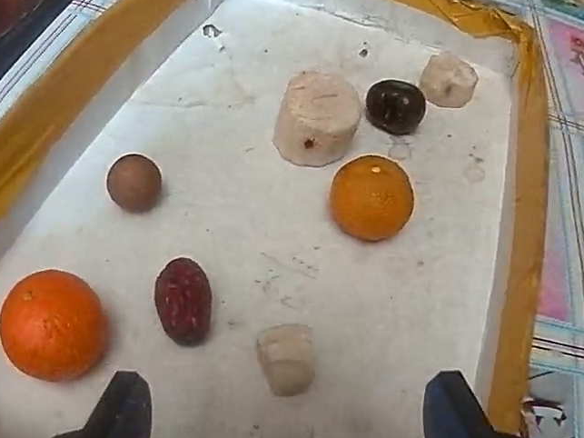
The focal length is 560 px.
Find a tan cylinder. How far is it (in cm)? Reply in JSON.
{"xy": [317, 116], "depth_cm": 22.1}
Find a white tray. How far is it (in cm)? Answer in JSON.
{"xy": [535, 194], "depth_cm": 19.6}
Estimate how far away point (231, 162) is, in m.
0.23
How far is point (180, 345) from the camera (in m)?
0.18
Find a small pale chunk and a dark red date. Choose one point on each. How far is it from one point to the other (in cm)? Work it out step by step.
Small pale chunk: pixel (287, 359), depth ≈ 17.8 cm
Dark red date: pixel (183, 300), depth ≈ 17.8 cm
Gap across the image ≈ 3.9 cm
Depth gap = 17.8 - 17.8 = 0.0 cm
Distance = √(gap across the image² + depth gap²) = √(3.9² + 0.0²) = 3.9 cm
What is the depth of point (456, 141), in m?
0.26
